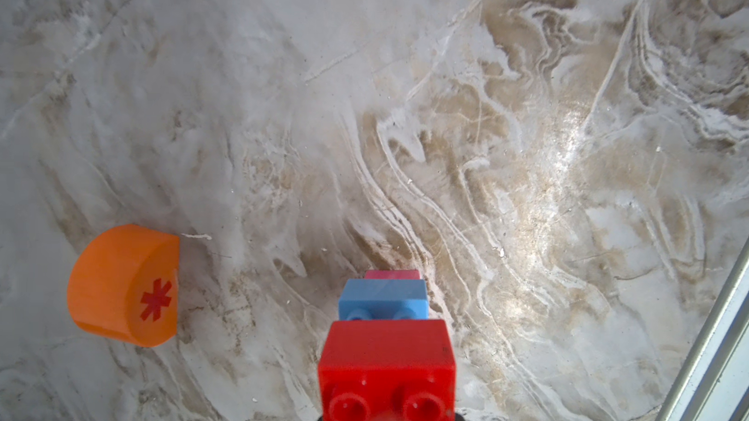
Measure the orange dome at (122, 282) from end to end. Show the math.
Actual size ≈ 6.0 cm
Opposite edges: (121, 340), (125, 225)
Size in pixels = √((125 - 121)² + (340 - 225)²) = 115 px
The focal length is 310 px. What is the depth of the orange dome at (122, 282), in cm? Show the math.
Depth = focal length · actual size / size in pixels = 310 · 6.0 / 115 = 16.2 cm
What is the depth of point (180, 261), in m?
0.191
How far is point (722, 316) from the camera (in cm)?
18.4
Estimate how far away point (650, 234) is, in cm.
17.3
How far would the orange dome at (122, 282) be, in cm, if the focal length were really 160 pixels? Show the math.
Depth = focal length · actual size / size in pixels = 160 · 6.0 / 115 = 8.3 cm
